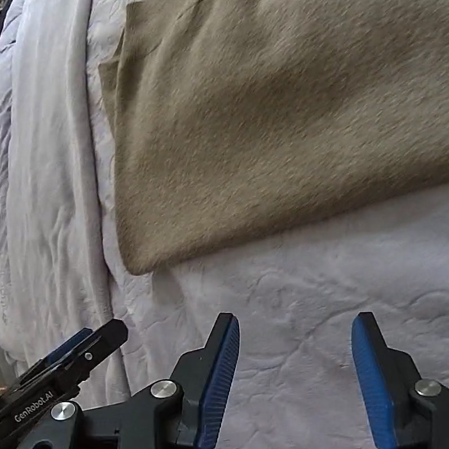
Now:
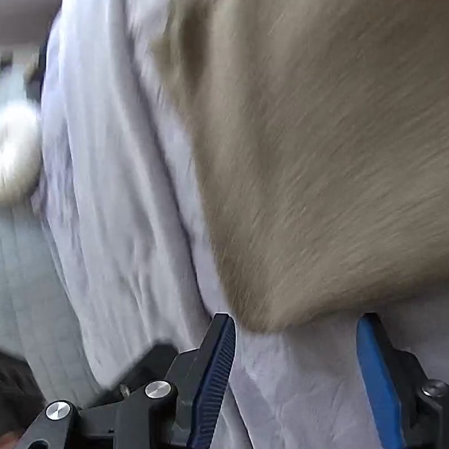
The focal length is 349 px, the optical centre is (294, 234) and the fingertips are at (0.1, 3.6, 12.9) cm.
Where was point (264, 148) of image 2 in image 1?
[156, 161]
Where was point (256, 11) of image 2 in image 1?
[169, 76]
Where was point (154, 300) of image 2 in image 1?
[67, 257]
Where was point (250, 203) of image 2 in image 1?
[144, 191]
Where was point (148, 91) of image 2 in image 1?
[92, 92]
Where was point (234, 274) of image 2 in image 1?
[126, 232]
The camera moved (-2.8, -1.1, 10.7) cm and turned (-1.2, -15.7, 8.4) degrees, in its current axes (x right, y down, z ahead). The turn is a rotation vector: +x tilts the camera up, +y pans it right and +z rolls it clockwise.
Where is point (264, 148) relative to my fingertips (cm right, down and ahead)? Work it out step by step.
In image 1: (156, 161)
Lens distortion: too large to triangulate
Estimated depth: about 14.9 cm
Right of the camera = (x - centre x) * depth / focal length = (264 - 294) * 14.9 / 349 = -1.3 cm
Down from the camera = (y - centre y) * depth / focal length = (148 - 234) * 14.9 / 349 = -3.7 cm
Offset = (right, down, depth) - fingertips = (-1.3, -3.7, 14.9) - (0.1, 3.6, 12.9) = (-1.4, -7.3, 2.0) cm
Between the fingers? no
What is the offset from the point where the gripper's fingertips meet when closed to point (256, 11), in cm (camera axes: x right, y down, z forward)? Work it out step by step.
In image 1: (169, 76)
Lens distortion: too large to triangulate
Estimated depth: about 13.6 cm
Right of the camera: about -1.7 cm
Down from the camera: about -10.3 cm
Offset = (right, down, depth) - fingertips = (-1.7, -10.3, 13.6) - (0.1, 3.6, 12.9) = (-1.8, -13.9, 0.7) cm
Between the fingers? no
